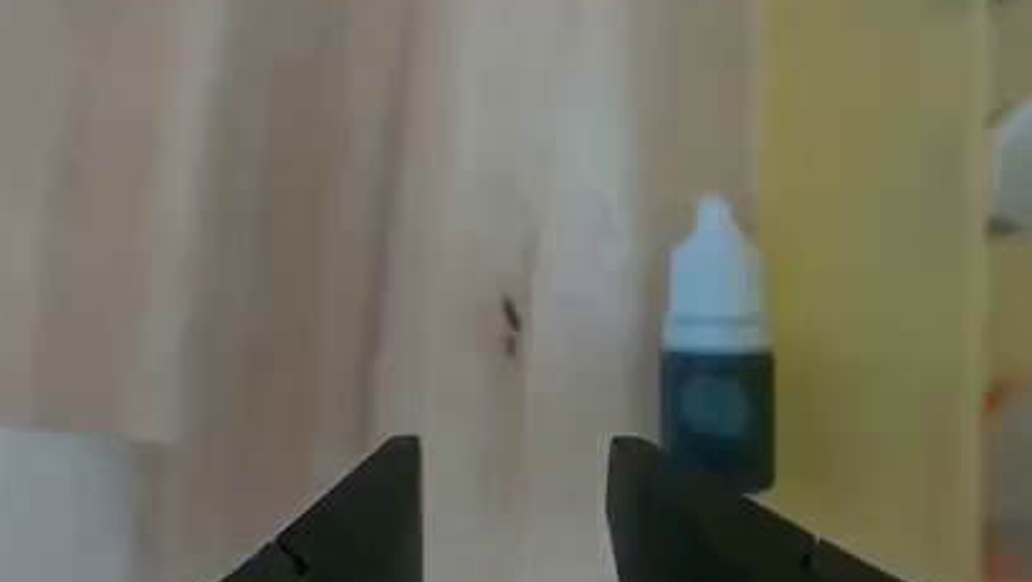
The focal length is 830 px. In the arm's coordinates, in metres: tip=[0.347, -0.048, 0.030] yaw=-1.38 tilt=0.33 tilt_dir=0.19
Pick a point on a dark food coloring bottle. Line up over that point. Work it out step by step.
Dark food coloring bottle: at (719, 350)
Spot straight below the gripper: (495, 422)
Offset right in the image ≈ 0.036 m
Offset up in the image ≈ 0.013 m
Image right, in the arm's axes = (cos(yaw), sin(yaw)) = (cos(-1.38), sin(-1.38)) = (0.190, -0.982)
Image up, in the arm's axes = (-sin(yaw), cos(yaw)) = (0.982, 0.190)
Move = offset right * image right + offset up * image up = 0.036 * (0.190, -0.982) + 0.013 * (0.982, 0.190) = (0.020, -0.033) m
Goal = tip + move = (0.347, -0.048) + (0.020, -0.033) = (0.367, -0.081) m
Length of the move = sqrt(0.020^2 + (-0.033)^2) = 0.039 m
Already lined up (within 0.02 m)? 0.039 >= 0.02, so no
